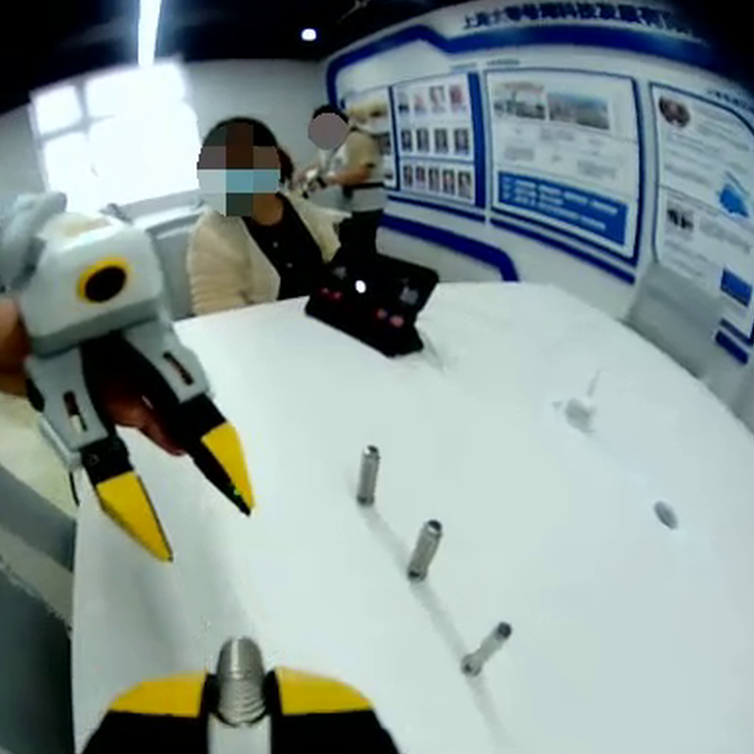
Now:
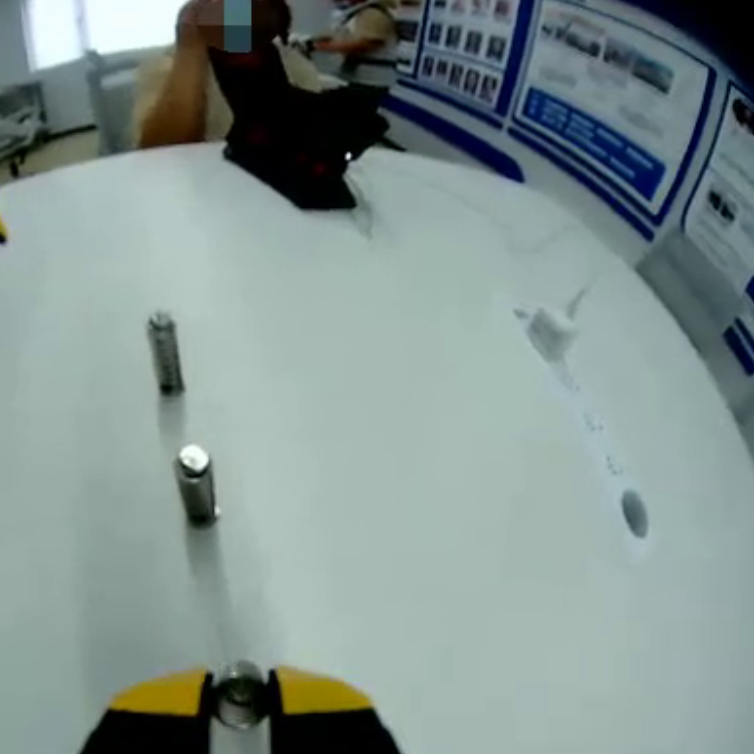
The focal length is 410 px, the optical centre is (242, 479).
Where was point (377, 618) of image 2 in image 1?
[532, 613]
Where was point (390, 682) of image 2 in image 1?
[551, 648]
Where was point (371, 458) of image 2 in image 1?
[498, 524]
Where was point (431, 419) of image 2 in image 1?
[524, 493]
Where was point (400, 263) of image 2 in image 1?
[470, 389]
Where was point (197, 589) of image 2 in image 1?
[427, 619]
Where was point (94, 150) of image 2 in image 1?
hidden
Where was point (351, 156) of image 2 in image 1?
[417, 309]
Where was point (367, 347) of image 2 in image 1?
[472, 455]
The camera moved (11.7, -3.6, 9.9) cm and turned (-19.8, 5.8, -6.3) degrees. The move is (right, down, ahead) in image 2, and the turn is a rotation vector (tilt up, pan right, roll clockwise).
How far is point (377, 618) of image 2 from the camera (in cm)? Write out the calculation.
Match in image 1: (532, 613)
Lens distortion: too large to triangulate
Depth by eye ≈ 18.5 cm
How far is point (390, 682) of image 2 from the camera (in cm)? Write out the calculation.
Match in image 1: (551, 648)
Lens distortion: too large to triangulate
Depth by eye ≈ 17.0 cm
